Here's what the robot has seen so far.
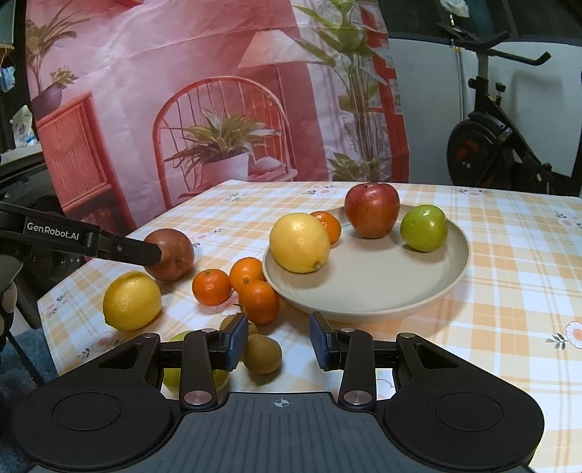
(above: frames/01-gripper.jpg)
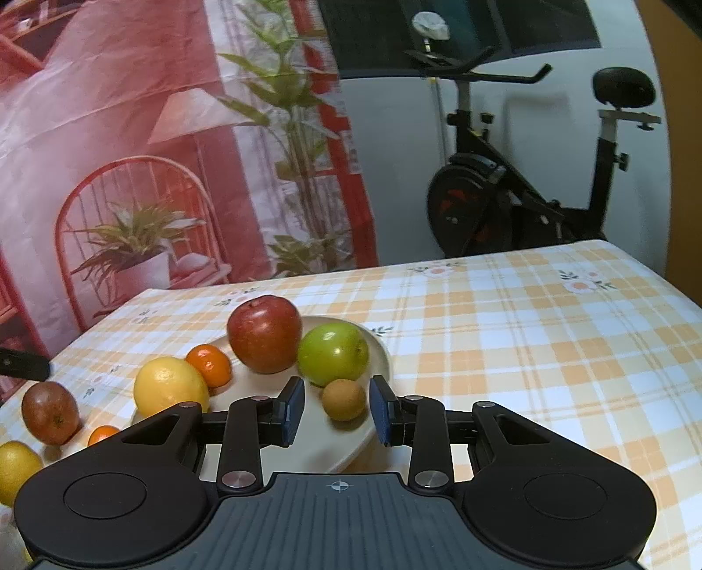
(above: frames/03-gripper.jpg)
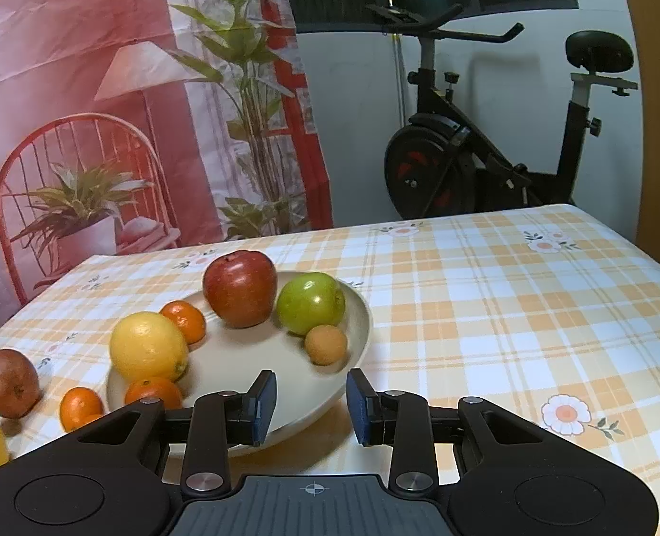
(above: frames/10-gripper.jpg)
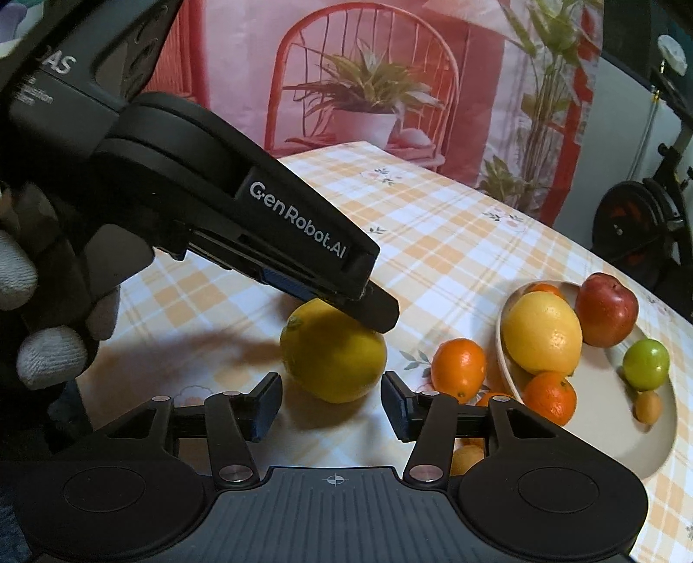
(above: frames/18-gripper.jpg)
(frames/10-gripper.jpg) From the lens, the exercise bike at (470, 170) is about 114.4 centimetres away.
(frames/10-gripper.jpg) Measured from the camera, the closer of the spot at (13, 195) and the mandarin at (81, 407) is the mandarin at (81, 407).
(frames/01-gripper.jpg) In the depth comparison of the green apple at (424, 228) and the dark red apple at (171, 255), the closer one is the green apple.
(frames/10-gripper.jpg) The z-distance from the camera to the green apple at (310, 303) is 23.6 centimetres.
